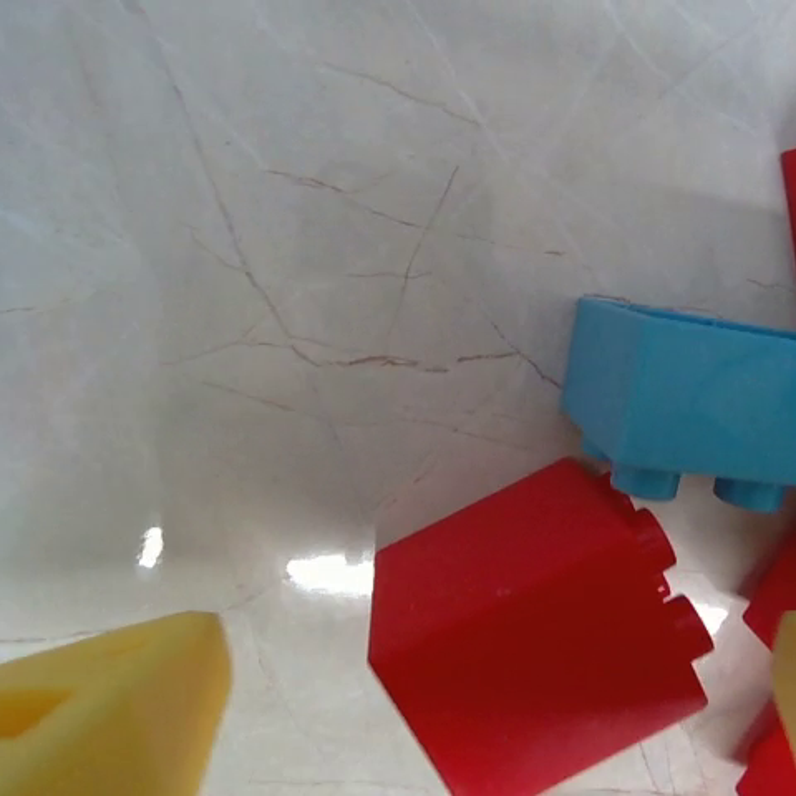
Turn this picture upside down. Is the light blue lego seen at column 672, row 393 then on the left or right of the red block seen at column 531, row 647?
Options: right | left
left
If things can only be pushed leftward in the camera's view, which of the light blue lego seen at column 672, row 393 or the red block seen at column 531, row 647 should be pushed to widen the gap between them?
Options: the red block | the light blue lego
the red block
